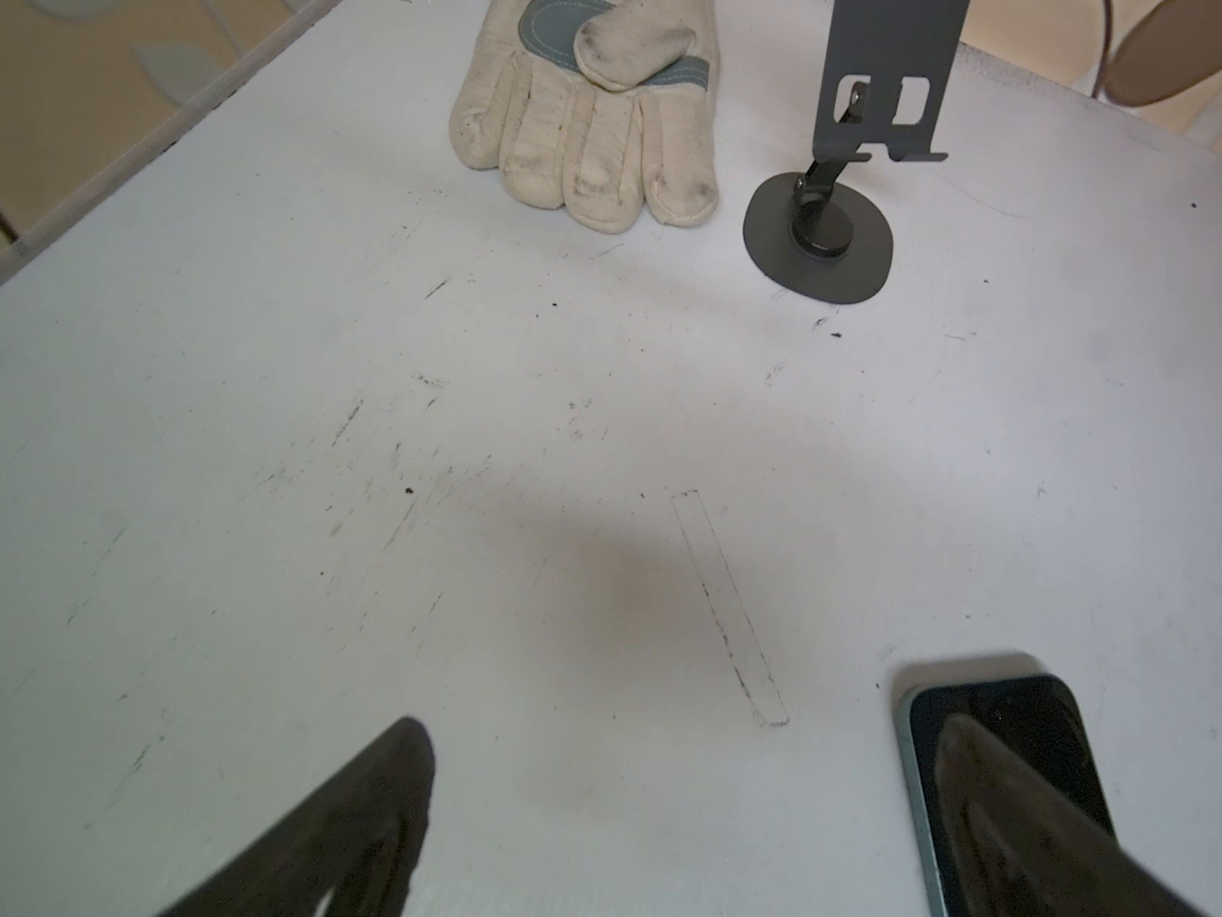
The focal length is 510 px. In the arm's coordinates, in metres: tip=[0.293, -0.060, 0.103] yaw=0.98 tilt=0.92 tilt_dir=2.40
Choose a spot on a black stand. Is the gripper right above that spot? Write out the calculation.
Black stand: at (819, 243)
Spot straight below the gripper: (636, 728)
Gap right in the image ≈ 0.086 m
Gap up in the image ≈ 0.212 m
Image right, in the arm's axes = (cos(yaw), sin(yaw)) = (cos(0.98), sin(0.98)) = (0.557, 0.830)
Image up, in the arm's axes = (-sin(yaw), cos(yaw)) = (-0.830, 0.557)
Move = gap right × image right + gap up × image up = 0.086 × (0.557, 0.830) + 0.212 × (-0.830, 0.557) = (-0.128, 0.189) m
New position = tip + move = (0.293, -0.060) + (-0.128, 0.189) = (0.165, 0.129) m
Length of the move = √((-0.128)² + 0.189²) = 0.228 m
Lined up (within 0.02 m)? 0.228 ≥ 0.02, so no
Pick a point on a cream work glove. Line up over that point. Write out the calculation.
Cream work glove: at (585, 103)
Spot straight below the gripper: (636, 728)
Gap right in the image ≈ -0.039 m
Gap up in the image ≈ 0.272 m
Image right, in the arm's axes = (cos(yaw), sin(yaw)) = (cos(0.98), sin(0.98)) = (0.557, 0.830)
Image up, in the arm's axes = (-sin(yaw), cos(yaw)) = (-0.830, 0.557)
Move = gap right × image right + gap up × image up = -0.039 × (0.557, 0.830) + 0.272 × (-0.830, 0.557) = (-0.247, 0.119) m
New position = tip + move = (0.293, -0.060) + (-0.247, 0.119) = (0.046, 0.059) m
Length of the move = √((-0.247)² + 0.119²) = 0.274 m
Lined up to begin with (within 0.02 m)? 0.274 ≥ 0.02, so no
